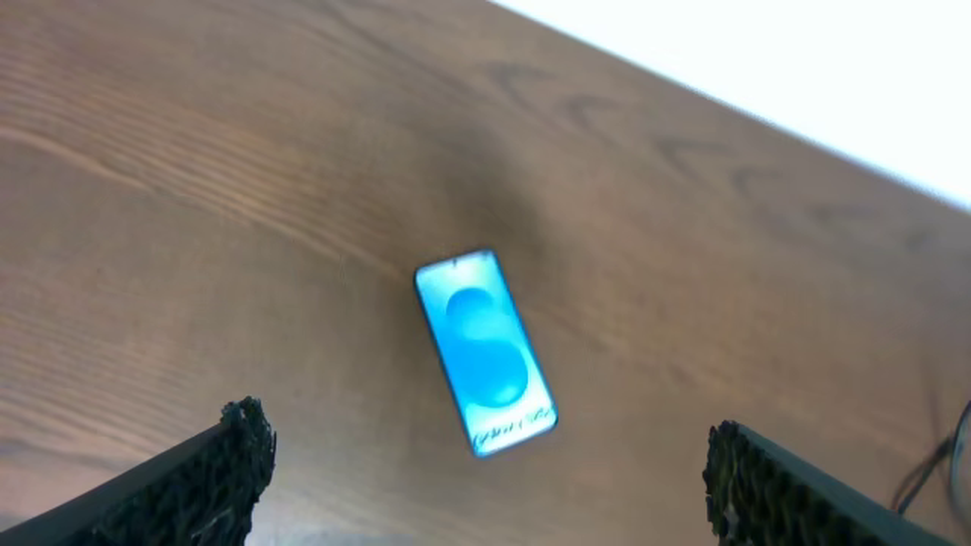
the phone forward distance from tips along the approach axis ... 10 in
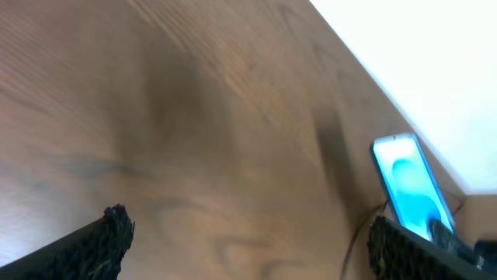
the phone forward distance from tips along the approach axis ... 7 in
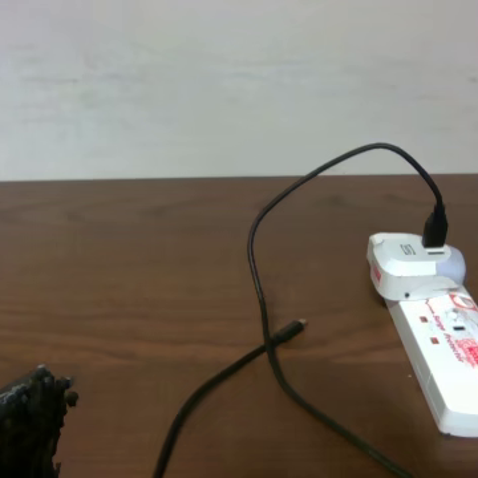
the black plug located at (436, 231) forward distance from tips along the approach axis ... 9 in
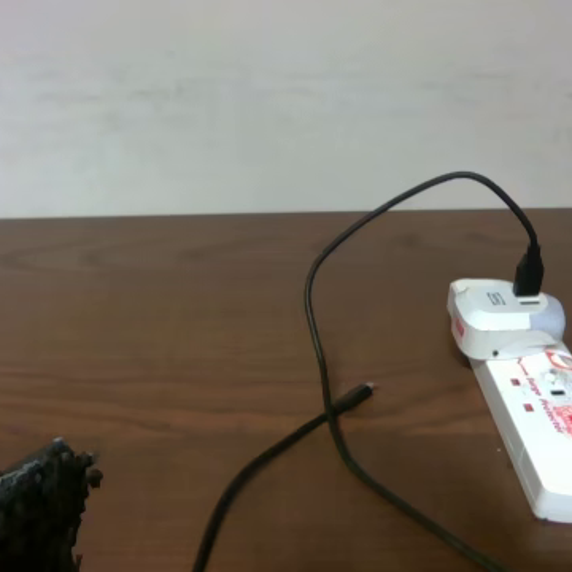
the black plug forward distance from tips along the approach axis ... 9 in
